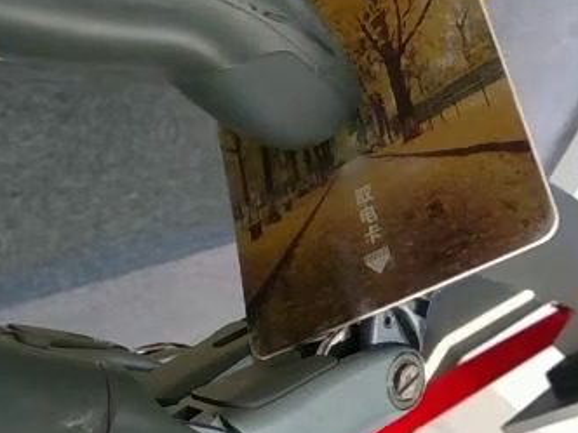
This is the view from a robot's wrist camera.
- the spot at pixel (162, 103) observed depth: 157 cm
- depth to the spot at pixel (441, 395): 107 cm
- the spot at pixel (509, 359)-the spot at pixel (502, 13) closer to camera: the spot at pixel (509, 359)
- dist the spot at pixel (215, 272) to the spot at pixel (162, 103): 70 cm
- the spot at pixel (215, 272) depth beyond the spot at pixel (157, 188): 40 cm
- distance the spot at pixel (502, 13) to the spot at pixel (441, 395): 167 cm
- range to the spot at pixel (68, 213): 161 cm
